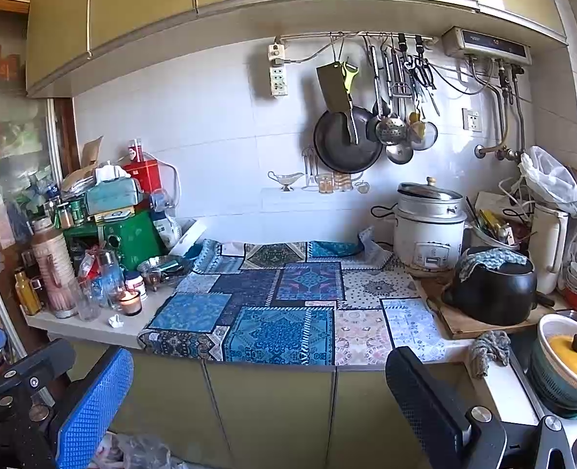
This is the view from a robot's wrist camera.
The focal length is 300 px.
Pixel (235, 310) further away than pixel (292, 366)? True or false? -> true
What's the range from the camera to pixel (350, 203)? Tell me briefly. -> Roughly 1086 millimetres.
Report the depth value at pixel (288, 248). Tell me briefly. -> Somewhere near 1137 millimetres.
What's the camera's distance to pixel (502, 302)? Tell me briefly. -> It's about 572 millimetres away.
